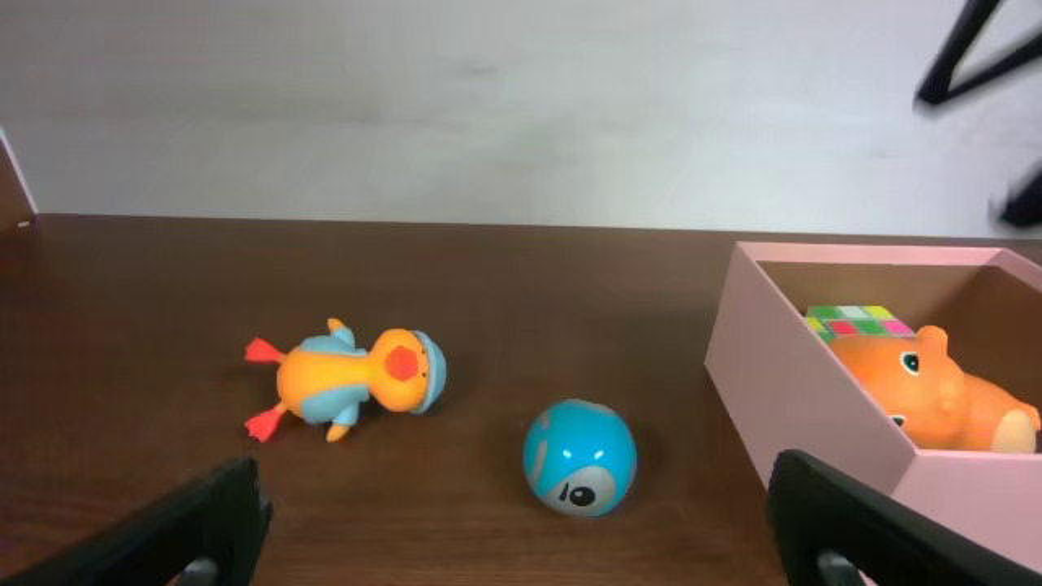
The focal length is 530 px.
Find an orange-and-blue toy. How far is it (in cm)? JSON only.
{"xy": [331, 373], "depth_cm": 31.2}
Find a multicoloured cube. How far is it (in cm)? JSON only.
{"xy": [834, 319], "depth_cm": 35.3}
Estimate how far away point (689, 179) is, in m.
0.60
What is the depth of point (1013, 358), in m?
0.34
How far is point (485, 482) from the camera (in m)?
0.30
